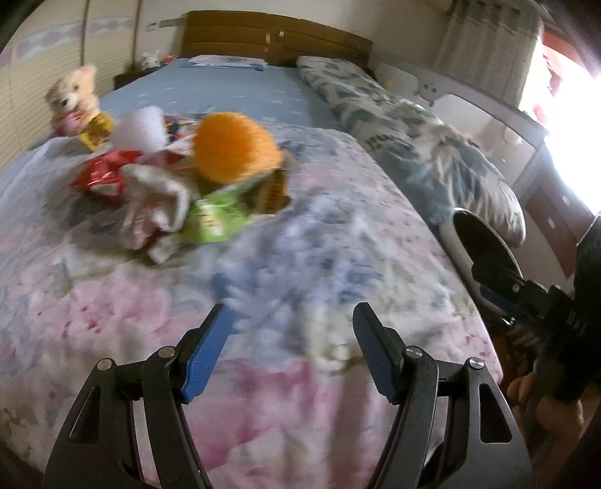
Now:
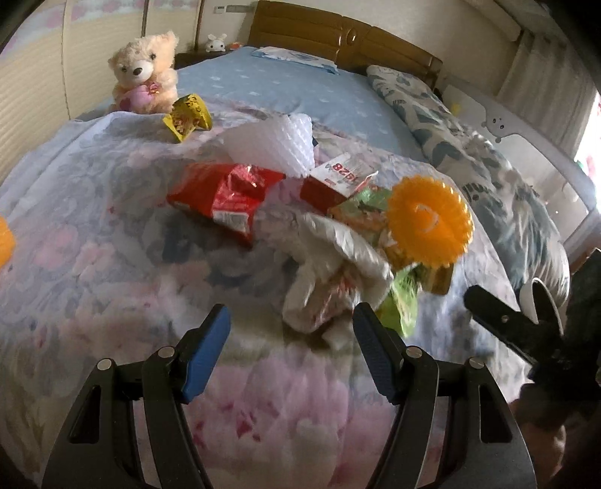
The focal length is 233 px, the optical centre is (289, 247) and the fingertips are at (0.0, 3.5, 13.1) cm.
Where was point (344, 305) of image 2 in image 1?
[152, 220]
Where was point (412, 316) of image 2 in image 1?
[230, 231]
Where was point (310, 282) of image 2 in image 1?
[130, 211]
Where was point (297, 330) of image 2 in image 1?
[128, 248]
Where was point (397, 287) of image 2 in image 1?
[215, 209]
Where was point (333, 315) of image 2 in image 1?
[150, 233]
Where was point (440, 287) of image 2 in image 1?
[270, 207]
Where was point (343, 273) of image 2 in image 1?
[150, 198]
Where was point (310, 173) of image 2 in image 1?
[167, 147]
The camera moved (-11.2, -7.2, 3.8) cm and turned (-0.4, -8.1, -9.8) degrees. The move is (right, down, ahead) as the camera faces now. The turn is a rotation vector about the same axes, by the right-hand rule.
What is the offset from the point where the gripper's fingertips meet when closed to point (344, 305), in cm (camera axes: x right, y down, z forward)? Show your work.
In image 1: (152, 220)
Lens distortion: too large to triangulate
Depth by eye: about 13.2 cm
Right of the camera: about 3.3 cm
Down from the camera: about 3.4 cm
From the fingertips = (right, down, depth) - fingertips = (3.3, 3.4, 13.2) - (0.0, 3.5, 13.1) = (3.3, -0.1, 0.1) cm
Between the fingers? maybe
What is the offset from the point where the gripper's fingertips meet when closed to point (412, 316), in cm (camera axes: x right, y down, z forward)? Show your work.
In image 1: (230, 231)
Lens distortion: too large to triangulate
Depth by eye: about 15.2 cm
Right of the camera: about 9.3 cm
Down from the camera: about 5.2 cm
From the fingertips = (right, down, depth) - fingertips = (9.3, 5.2, 15.2) - (0.0, 3.5, 13.1) = (9.3, 1.7, 2.1) cm
Between the fingers? no
